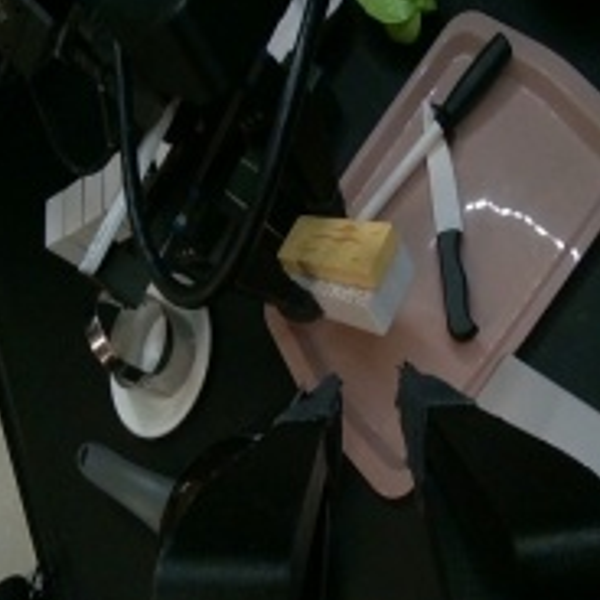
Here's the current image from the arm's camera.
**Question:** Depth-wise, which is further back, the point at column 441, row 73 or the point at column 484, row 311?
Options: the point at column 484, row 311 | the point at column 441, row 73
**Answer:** the point at column 441, row 73

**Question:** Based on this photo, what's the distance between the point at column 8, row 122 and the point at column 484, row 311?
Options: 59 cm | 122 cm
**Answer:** 59 cm

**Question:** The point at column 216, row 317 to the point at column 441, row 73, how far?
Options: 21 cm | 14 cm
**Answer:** 21 cm

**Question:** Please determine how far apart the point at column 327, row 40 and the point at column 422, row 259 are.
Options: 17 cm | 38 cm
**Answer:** 17 cm

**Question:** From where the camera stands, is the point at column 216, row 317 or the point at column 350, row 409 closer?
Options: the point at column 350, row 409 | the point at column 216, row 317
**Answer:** the point at column 350, row 409

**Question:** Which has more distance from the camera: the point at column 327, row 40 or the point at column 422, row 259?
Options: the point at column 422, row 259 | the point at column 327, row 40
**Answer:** the point at column 327, row 40

